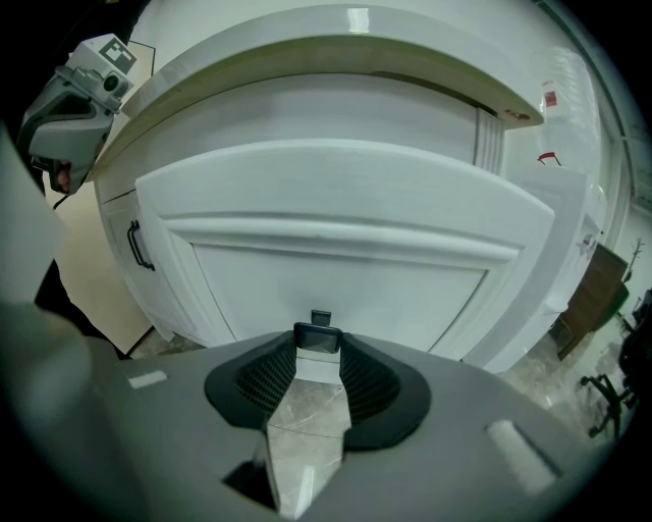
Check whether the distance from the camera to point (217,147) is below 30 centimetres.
Yes

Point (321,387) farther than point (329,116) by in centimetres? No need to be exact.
Roughly 36 centimetres

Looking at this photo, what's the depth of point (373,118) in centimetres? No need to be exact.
Roughly 11 centimetres

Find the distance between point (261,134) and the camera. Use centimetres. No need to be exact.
Roughly 13 centimetres

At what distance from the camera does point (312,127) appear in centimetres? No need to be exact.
Roughly 12 centimetres

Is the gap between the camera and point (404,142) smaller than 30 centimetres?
Yes

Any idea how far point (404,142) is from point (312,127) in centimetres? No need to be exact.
Roughly 9 centimetres

